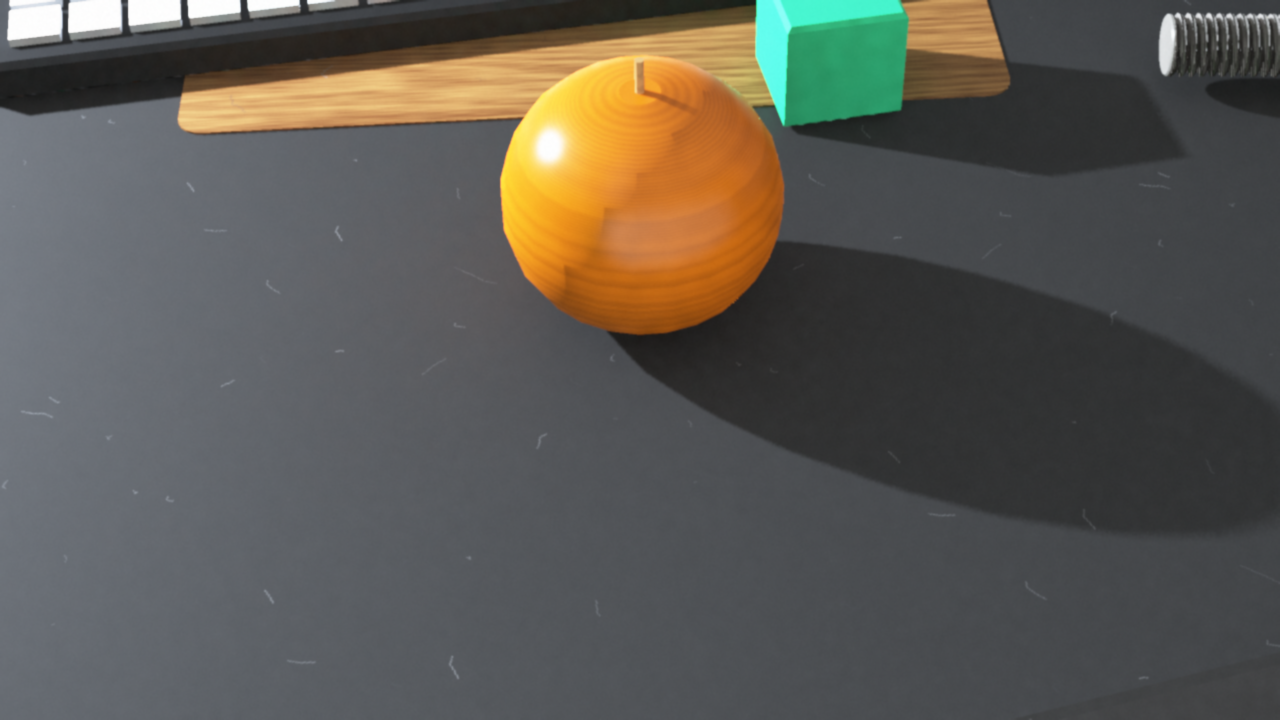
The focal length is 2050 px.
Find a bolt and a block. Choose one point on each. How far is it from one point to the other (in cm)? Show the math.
Bolt: at (1220, 45), depth ≈ 63.3 cm
Block: at (832, 57), depth ≈ 62.2 cm
Gap in the image plane ≈ 12.1 cm
Depth gap = 63.3 - 62.2 = 1.1 cm
Straight-line distance = √(gap in the image plane² + depth gap²) = √(12.1² + 1.1²) = 12.1 cm
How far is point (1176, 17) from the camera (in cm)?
64.1
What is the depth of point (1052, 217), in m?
0.61
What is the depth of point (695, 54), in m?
0.67
